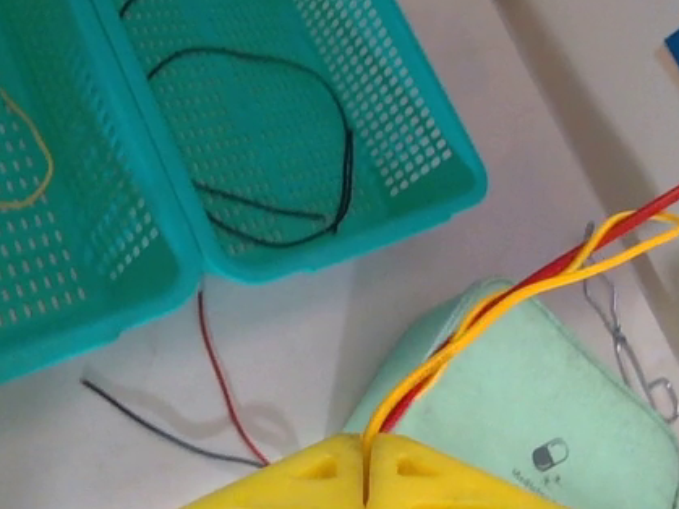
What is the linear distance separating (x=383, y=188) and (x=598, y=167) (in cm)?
38.6

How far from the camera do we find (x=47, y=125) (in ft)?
1.53

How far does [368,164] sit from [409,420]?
0.26 meters

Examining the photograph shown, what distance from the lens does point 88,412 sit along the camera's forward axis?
1.408 ft

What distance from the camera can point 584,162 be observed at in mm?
794

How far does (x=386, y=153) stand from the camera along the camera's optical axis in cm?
59.1

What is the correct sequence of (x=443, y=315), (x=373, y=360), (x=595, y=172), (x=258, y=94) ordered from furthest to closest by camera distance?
(x=595, y=172)
(x=258, y=94)
(x=373, y=360)
(x=443, y=315)

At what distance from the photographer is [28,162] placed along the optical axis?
46.6 centimetres

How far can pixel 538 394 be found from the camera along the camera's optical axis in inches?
19.68

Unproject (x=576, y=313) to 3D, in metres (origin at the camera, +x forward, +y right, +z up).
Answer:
(0.674, 0.252, -0.063)

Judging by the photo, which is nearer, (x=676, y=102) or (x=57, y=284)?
(x=57, y=284)

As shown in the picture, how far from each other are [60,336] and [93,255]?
130 millimetres

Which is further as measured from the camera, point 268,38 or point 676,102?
point 676,102

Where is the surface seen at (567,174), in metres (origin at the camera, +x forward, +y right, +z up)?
(0.757, 0.276, 0.097)

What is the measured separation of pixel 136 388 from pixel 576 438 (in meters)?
0.34

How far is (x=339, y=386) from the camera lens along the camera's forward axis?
51.9 centimetres

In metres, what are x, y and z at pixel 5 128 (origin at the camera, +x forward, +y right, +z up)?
(0.466, -0.243, 0.092)

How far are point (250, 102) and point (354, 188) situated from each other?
12.3cm

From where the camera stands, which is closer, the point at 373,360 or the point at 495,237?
the point at 373,360

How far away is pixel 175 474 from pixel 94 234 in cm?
17.4

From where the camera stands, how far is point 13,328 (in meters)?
0.42

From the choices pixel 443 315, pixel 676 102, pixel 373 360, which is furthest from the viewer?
pixel 676 102

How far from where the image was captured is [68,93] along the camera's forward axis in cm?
43.8
